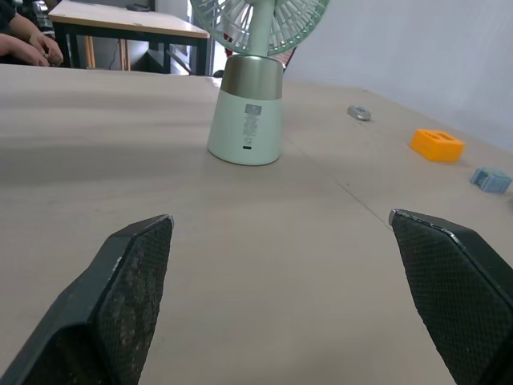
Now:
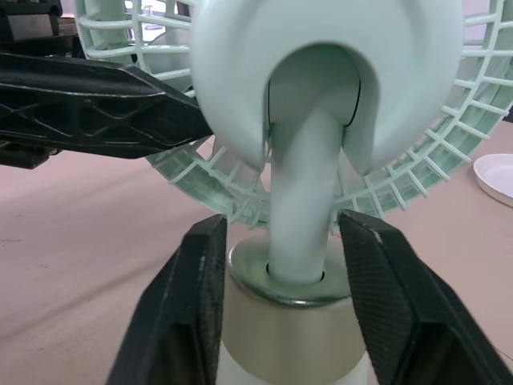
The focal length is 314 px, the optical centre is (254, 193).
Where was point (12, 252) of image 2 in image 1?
[91, 146]
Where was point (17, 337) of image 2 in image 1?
[85, 196]
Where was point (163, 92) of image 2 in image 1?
out of view
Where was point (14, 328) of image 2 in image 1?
[84, 190]
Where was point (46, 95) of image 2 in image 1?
out of view
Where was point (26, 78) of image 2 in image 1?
out of view
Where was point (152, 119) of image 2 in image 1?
out of view
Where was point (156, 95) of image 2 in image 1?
out of view
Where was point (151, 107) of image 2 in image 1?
out of view
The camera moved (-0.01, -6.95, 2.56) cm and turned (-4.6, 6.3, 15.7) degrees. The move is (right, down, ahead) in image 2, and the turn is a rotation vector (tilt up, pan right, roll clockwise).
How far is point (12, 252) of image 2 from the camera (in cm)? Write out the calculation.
Match in image 1: (91, 146)
Lens distortion: small
Corrected for the turn = (91, 146) rotated by (4.6, -6.3, -15.7) degrees = (32, 171)
Disparity in y = 171 - 252 = -81 px
Pixels from centre = 171 - 193 = -22 px
Depth = (focal length * move down - pixels from centre * move ahead) / disparity = (314 * (-6.95) - (-22) * 2.56) / (-81) = (-2182.3 - (-56.32)) / (-81) = -2125.98 / (-81) = 26.2 cm
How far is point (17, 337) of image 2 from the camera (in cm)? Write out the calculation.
Match in image 1: (85, 196)
Lens distortion: small
Corrected for the turn = (85, 196) rotated by (4.6, -6.3, -15.7) degrees = (43, 224)
Disparity in y = 224 - 337 = -113 px
Pixels from centre = 224 - 193 = 31 px
Depth = (focal length * move down - pixels from centre * move ahead) / disparity = (314 * (-6.95) - 31 * 2.56) / (-113) = (-2182.3 - 79.36) / (-113) = -2261.66 / (-113) = 20.0 cm
